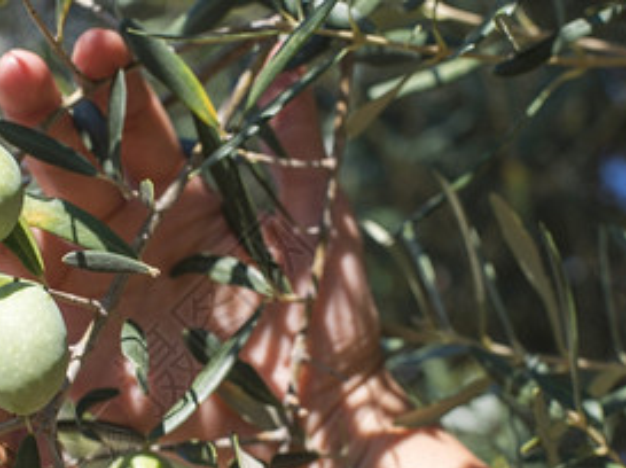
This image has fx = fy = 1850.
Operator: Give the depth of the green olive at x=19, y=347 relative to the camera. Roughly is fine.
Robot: about 0.37 metres
